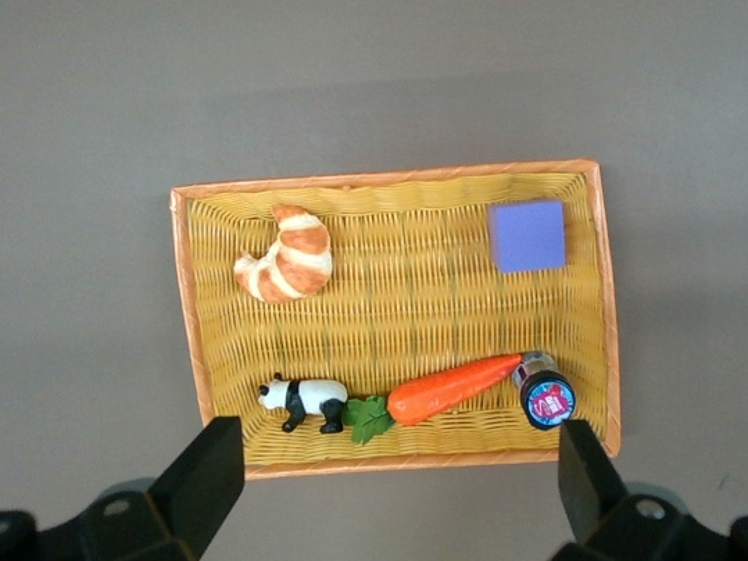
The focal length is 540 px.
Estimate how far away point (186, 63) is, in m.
0.537
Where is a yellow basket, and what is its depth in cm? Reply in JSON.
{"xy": [417, 303], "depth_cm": 55.6}
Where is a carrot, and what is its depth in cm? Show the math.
Pixel: (422, 397)
Opposite edges: (390, 412), (513, 354)
Apparent size = √((513 - 390)² + (412 - 354)²) = 136 px
True size ≈ 13.6 cm
Depth = focal length · true size / apparent size = 540 · 13.6 / 136 = 54.0 cm
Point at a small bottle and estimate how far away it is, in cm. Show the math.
Pixel: (546, 393)
Opposite edges: (520, 401), (563, 376)
Apparent size = √((563 - 520)² + (401 - 376)²) = 50 px
True size ≈ 4.5 cm
Depth = focal length · true size / apparent size = 540 · 4.5 / 50 = 48.6 cm
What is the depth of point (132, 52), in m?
0.536
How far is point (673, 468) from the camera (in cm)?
57.9
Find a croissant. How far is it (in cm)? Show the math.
Pixel: (293, 270)
Opposite edges: (261, 299), (318, 220)
Apparent size = √((318 - 261)² + (299 - 220)²) = 97 px
True size ≈ 9.4 cm
Depth = focal length · true size / apparent size = 540 · 9.4 / 97 = 52.3 cm
